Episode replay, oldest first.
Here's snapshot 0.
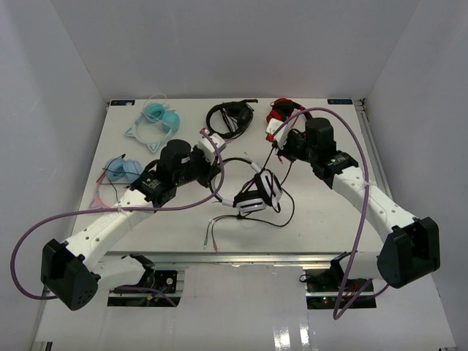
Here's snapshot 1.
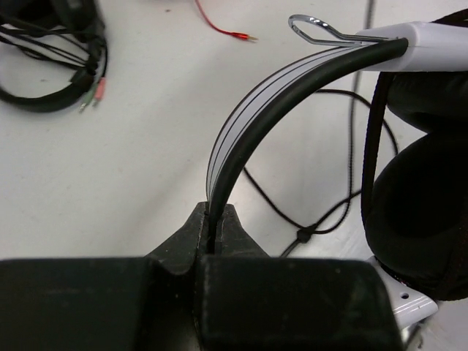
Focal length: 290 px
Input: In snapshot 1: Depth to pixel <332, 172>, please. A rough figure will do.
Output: Estimated at 36 cm.
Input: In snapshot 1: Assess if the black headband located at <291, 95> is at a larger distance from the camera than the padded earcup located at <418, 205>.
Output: Nope.
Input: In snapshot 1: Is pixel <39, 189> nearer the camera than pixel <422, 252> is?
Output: Nope.
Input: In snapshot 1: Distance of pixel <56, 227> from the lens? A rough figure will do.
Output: It's roughly 35 cm from the lens.
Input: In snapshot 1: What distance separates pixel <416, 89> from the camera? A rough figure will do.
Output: 14 cm or so.
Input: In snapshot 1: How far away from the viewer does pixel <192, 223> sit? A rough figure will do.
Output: About 11 cm from the camera.
